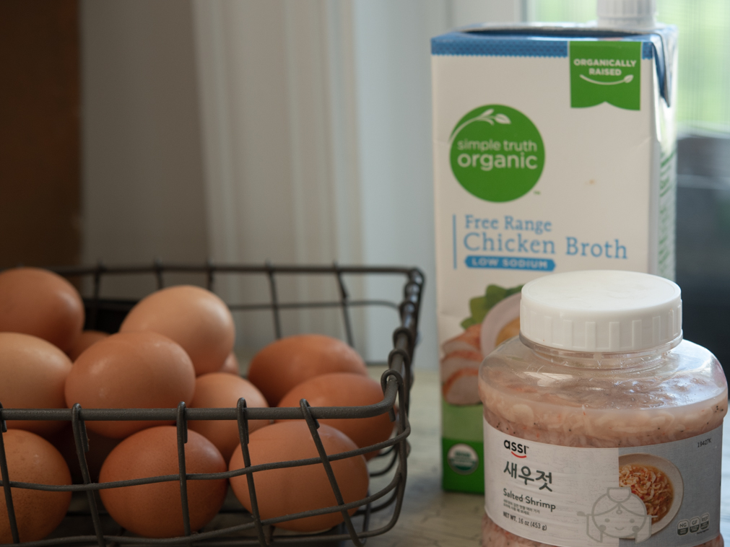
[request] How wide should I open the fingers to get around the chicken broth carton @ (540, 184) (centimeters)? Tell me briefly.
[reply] Just about 10.4 cm.
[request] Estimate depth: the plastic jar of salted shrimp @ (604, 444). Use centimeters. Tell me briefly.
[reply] About 51.4 cm from the camera.
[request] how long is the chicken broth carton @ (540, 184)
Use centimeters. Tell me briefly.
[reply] About 19.8 cm, I think.
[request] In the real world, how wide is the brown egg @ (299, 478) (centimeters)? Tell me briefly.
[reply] 4.1 cm
